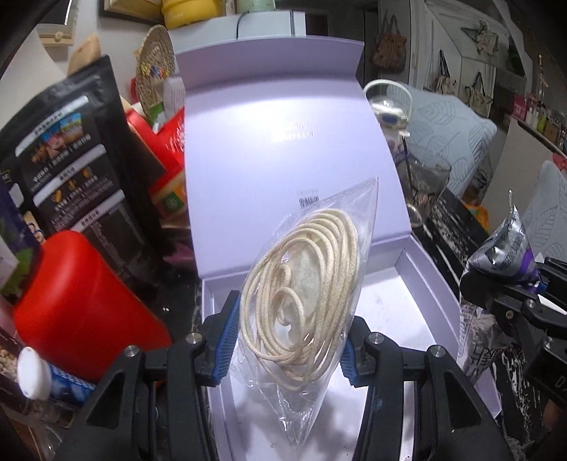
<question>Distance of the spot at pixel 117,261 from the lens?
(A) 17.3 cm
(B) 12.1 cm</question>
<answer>(A)</answer>
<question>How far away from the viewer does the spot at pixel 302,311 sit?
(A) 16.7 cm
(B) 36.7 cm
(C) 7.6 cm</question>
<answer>(C)</answer>
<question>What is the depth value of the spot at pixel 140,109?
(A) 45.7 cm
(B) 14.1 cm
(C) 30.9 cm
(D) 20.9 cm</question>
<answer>(C)</answer>
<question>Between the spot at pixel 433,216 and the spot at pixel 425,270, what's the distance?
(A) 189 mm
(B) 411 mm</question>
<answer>(A)</answer>
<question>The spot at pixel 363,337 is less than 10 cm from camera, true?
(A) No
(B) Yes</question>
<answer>(B)</answer>
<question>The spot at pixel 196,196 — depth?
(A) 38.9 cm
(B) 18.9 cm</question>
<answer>(B)</answer>
